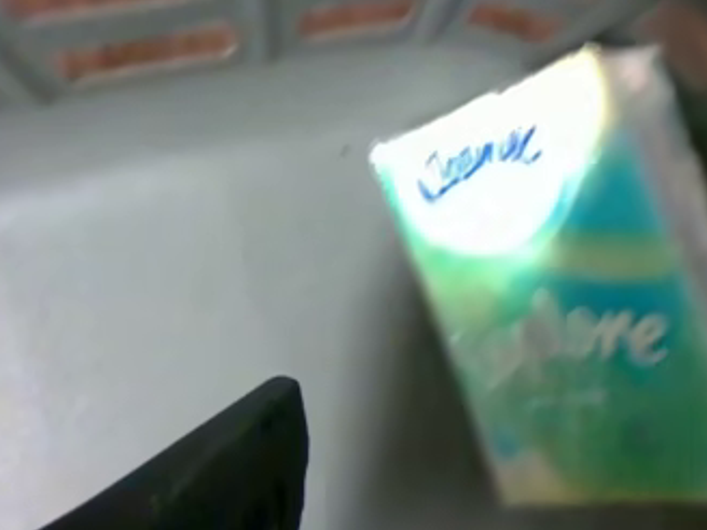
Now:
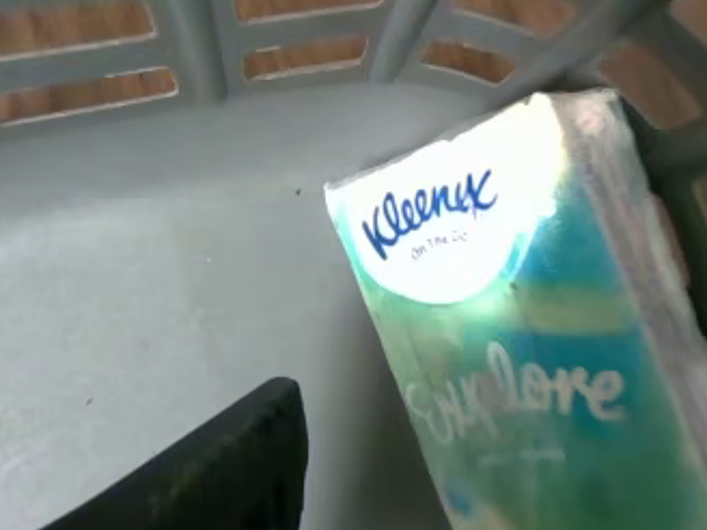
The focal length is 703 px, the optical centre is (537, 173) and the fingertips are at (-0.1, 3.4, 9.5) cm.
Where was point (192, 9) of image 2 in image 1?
out of view
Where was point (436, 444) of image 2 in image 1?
[482, 390]
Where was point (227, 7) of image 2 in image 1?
out of view
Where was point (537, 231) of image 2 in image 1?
[582, 182]
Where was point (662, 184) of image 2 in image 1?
[701, 141]
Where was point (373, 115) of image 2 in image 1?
[418, 76]
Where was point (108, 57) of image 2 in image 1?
[176, 12]
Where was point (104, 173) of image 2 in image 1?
[165, 129]
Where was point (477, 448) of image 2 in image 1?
[522, 392]
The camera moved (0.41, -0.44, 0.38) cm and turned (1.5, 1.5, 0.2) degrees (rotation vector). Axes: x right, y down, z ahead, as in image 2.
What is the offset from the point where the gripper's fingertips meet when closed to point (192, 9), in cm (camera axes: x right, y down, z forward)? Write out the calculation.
Match in image 1: out of view, so can't triangulate
Depth by eye ≈ 8.9 cm
Right of the camera = (x - centre x) × depth / focal length = (192 - 537) × 8.9 / 703 = -4.4 cm
Down from the camera = (y - centre y) × depth / focal length = (9 - 173) × 8.9 / 703 = -2.1 cm
Offset = (right, down, depth) - fingertips = (-4.4, -2.1, 8.9) - (-0.1, 3.4, 9.5) = (-4.3, -5.5, -0.6) cm
If I closed now, would that point be between the fingertips? no
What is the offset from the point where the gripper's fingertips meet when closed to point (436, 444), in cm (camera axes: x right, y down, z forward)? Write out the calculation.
Match in image 1: (482, 390)
Lens distortion: small
Corrected for the turn = (482, 390) rotated by (-1.5, -1.5, -0.2) degrees = (464, 411)
Shift in y = 411 - 444 = -33 px
Pixels from centre = 411 - 173 = 238 px
Depth = (focal length × move down - pixels from centre × move ahead) / shift = (703 × (-0.44) - 238 × 0.38) / (-33) = (-309.32 - 90.44) / (-33) = -399.76 / (-33) = 12.1 cm
Right of the camera = (x - centre x) × depth / focal length = (436 - 537) × 12.1 / 703 = -1.7 cm
Down from the camera = (y - centre y) × depth / focal length = (444 - 173) × 12.1 / 703 = 4.7 cm
Offset = (right, down, depth) - fingertips = (-1.7, 4.7, 12.1) - (-0.1, 3.4, 9.5) = (-1.6, 1.3, 2.6) cm
If I closed now, would that point be between the fingertips? no
